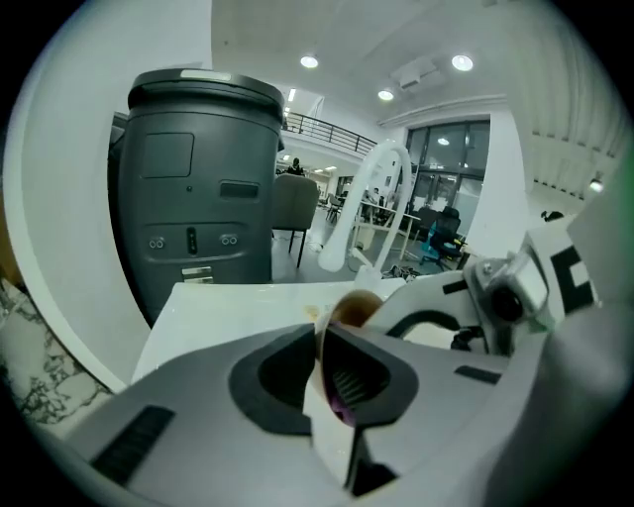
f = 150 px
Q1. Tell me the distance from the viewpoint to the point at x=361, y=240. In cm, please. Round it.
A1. The depth is 220 cm.

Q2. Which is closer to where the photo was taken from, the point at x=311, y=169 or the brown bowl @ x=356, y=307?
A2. The brown bowl @ x=356, y=307, by the look of it.

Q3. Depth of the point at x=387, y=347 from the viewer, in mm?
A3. It's about 64 mm away.

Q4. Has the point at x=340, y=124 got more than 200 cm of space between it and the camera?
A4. Yes

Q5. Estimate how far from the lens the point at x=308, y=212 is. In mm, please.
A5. The point at x=308, y=212 sits about 1093 mm away.

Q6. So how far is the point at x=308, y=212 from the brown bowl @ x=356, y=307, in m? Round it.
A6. I get 1.03 m.

